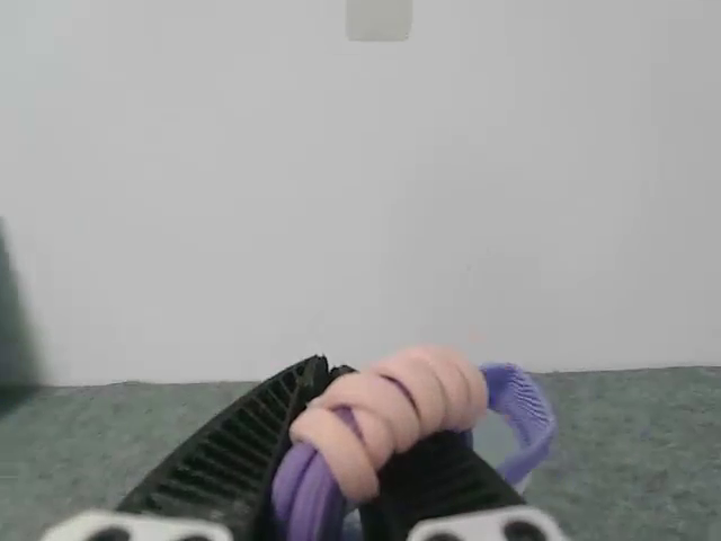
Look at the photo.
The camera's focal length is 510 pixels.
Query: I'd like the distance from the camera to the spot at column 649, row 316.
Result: 509 mm
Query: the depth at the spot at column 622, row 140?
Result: 457 mm
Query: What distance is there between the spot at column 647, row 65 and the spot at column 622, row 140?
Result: 63 mm
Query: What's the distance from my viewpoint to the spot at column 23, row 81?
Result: 489 mm
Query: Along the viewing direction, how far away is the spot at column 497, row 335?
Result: 527 mm
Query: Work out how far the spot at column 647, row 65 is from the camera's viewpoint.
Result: 435 mm
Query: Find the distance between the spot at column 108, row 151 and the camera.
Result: 502 mm
